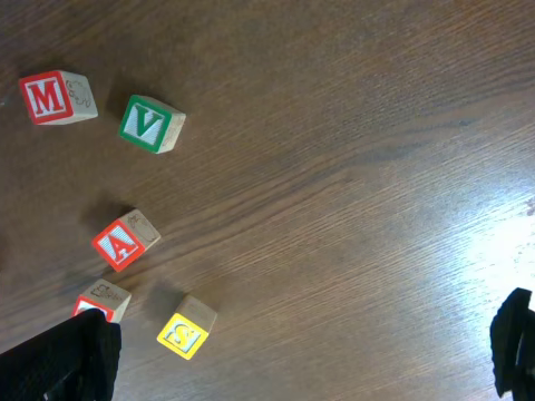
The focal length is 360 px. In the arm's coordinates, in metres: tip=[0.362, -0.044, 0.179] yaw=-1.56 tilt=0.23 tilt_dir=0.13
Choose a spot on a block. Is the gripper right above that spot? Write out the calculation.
Block: pixel (152, 123)
Spot straight below the gripper: (294, 195)
Gap right in the picture ≈ -0.095 m
Gap up in the picture ≈ 0.054 m
Picture right, in the arm's axes = (cos(yaw), sin(yaw)) = (cos(-1.56), sin(-1.56)) = (0.011, -1.000)
Picture up, in the arm's axes = (-sin(yaw), cos(yaw)) = (1.000, 0.011)
Move = gap right · picture right + gap up · picture up = -0.095 · (0.011, -1.000) + 0.054 · (1.000, 0.011) = (0.053, 0.096) m
Goal = tip + move = (0.362, -0.044) + (0.053, 0.096) = (0.415, 0.052) m
Length of the move = √(0.053² + 0.096²) = 0.110 m
Lined up (within 0.02 m)? 0.110 ≥ 0.02, so no
